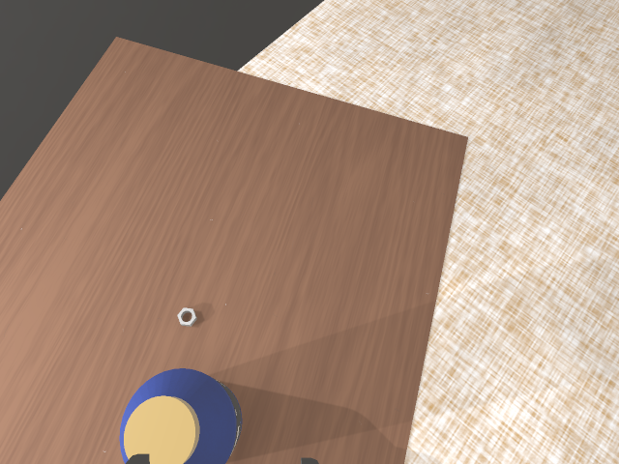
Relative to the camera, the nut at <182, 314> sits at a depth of 12.5 in.
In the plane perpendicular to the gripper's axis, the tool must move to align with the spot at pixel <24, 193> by 8.3 in left and 1.7 in up.
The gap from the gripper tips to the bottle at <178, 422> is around 2.9 in.
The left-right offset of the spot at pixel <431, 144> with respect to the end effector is 6.7 in right.
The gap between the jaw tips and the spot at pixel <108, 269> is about 10.3 in.
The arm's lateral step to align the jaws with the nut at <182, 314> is 2.2 in left.
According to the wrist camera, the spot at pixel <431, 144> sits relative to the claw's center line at 3.4 in up.
